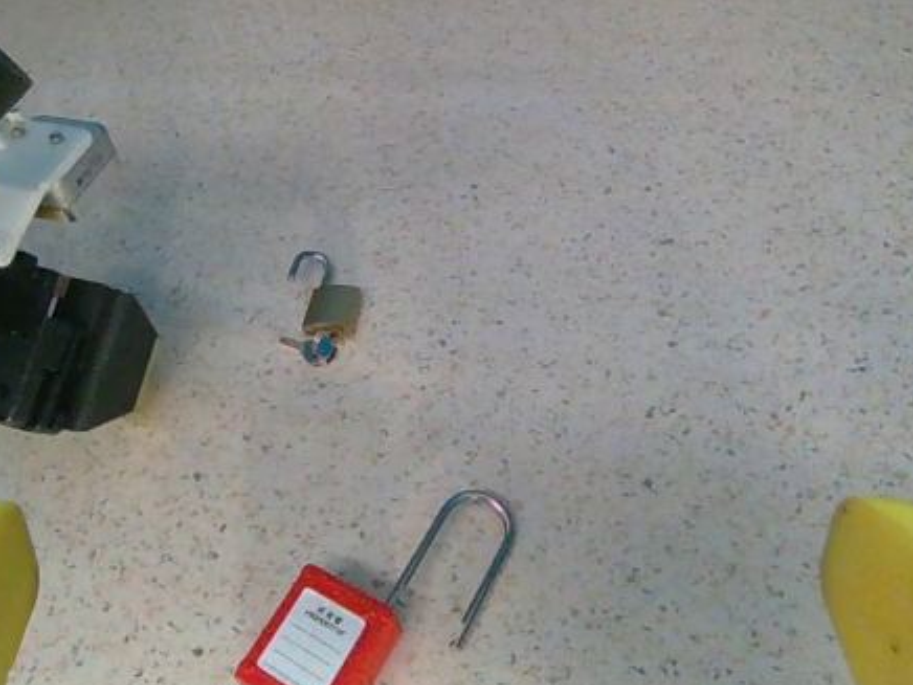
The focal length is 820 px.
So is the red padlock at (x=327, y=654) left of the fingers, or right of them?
left
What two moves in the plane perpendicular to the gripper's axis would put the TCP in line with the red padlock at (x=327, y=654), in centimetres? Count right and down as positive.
(-3.1, 17.5)
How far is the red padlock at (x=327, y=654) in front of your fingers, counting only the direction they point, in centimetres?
11.6
